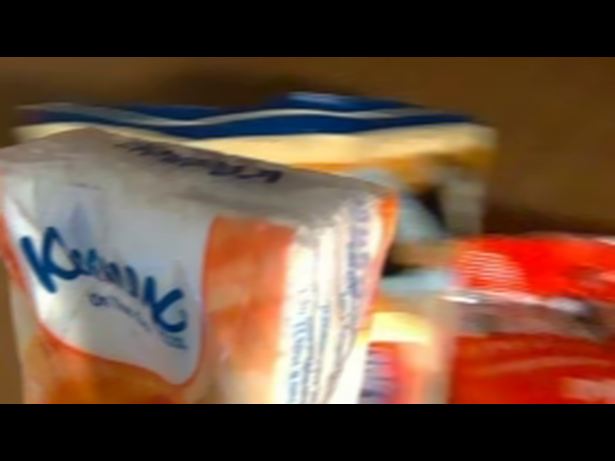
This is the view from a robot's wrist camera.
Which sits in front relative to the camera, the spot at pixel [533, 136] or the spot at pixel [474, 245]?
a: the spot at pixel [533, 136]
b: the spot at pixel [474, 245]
b

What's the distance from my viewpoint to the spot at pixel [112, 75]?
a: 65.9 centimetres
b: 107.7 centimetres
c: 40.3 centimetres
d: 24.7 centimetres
d

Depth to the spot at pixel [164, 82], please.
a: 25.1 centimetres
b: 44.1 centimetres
a

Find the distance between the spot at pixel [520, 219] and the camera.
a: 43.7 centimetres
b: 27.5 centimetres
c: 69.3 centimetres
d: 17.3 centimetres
b

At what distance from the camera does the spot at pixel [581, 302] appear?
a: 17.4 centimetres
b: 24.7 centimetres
b

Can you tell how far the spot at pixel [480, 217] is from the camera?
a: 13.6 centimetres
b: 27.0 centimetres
b

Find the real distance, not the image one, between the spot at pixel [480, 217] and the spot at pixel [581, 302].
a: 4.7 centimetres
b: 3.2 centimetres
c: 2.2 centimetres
a

